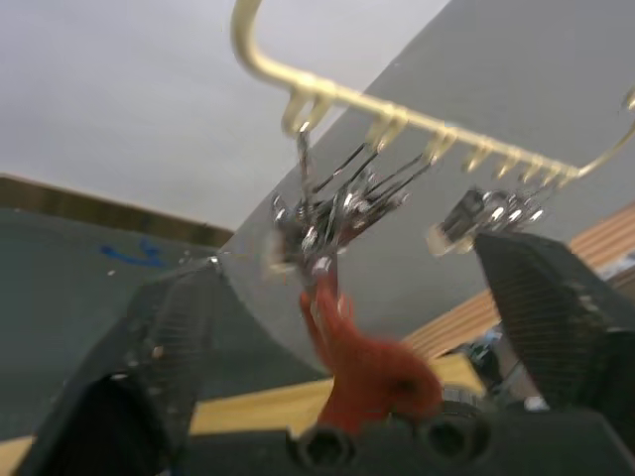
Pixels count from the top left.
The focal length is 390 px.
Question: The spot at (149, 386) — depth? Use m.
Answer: 0.068 meters or so.

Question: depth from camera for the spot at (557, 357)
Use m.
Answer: Roughly 0.074 meters from the viewpoint.

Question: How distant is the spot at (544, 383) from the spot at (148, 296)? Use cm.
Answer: I get 8.2 centimeters.

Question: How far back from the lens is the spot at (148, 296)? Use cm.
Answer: Somewhere near 8.1 centimeters.

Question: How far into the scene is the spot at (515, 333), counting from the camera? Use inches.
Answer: Estimated at 3.4 inches.

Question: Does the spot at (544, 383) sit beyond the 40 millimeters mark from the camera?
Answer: Yep.

